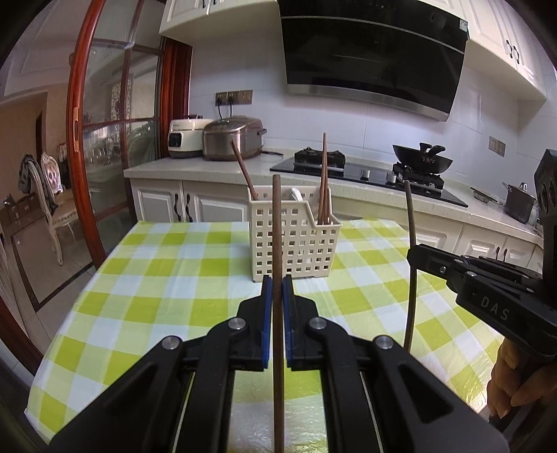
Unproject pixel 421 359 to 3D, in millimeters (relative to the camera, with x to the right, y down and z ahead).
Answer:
(201, 182, 210)

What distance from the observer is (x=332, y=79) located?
85.8 centimetres

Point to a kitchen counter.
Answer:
(195,168)

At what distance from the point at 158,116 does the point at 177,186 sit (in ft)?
2.494

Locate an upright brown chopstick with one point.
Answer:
(277, 226)

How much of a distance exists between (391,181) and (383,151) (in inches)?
19.69

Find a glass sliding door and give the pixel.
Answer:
[105,138]

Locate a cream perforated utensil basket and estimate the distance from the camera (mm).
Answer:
(295, 240), 332 mm

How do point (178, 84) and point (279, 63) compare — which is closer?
point (279, 63)

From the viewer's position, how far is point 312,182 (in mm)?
654

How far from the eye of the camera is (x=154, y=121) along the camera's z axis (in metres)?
1.155

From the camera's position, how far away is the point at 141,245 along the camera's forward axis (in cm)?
43.6

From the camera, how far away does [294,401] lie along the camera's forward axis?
178 millimetres

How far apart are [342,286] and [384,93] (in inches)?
39.52

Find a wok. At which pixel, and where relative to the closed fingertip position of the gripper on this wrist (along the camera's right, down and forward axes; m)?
(422, 160), offset (0.574, -0.309, 0.547)

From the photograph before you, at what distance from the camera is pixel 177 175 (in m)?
0.784

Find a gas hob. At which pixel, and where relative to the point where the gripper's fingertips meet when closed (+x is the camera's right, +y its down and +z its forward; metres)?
[366,171], offset (0.312, -0.239, 0.562)

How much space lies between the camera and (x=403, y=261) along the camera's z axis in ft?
1.420

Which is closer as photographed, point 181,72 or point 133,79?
point 133,79

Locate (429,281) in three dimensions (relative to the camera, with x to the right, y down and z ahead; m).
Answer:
(0.324, 0.111, 0.364)

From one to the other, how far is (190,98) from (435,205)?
153.3cm

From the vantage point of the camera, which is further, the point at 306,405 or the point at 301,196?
the point at 301,196

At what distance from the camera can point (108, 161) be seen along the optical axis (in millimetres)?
876
